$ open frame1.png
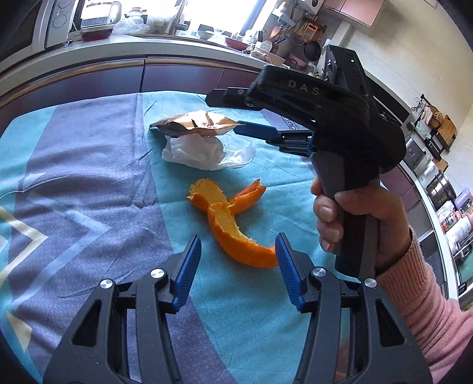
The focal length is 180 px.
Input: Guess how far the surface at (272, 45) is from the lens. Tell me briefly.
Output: Around 122.2 centimetres.
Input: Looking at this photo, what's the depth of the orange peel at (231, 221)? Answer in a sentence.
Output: That's 14.6 centimetres.
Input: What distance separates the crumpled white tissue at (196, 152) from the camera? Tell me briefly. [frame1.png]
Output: About 17.4 centimetres.
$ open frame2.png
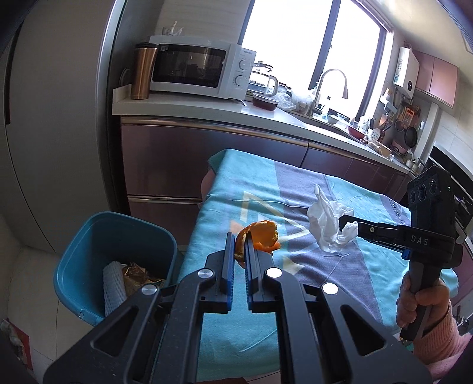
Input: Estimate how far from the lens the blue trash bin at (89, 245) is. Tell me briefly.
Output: Roughly 24.6 centimetres.
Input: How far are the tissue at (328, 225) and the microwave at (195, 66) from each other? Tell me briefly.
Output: About 73.1 centimetres, straight-line.
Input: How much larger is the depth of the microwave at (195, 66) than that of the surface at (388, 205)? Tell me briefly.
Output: 9.5 centimetres.
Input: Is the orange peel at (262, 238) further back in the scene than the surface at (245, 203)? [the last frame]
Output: no
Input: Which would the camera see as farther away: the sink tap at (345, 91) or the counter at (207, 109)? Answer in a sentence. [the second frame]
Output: The sink tap is farther.
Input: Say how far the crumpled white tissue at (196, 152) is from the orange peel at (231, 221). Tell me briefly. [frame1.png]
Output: About 7.7 centimetres.
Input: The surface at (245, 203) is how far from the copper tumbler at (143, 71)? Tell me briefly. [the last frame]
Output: Close to 53.8 centimetres.
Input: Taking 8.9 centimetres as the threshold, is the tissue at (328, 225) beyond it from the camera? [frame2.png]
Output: yes
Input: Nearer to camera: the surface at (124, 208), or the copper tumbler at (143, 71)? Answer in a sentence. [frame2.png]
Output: That would be the copper tumbler at (143, 71).
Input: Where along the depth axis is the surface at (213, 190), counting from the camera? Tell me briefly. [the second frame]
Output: Estimated at 32.9 centimetres.
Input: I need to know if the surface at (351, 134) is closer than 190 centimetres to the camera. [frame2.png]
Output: yes
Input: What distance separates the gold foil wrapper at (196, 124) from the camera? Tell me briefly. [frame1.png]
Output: About 17.0 centimetres from the camera.
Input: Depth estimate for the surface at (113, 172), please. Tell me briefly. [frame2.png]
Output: Somewhere near 56.2 centimetres.
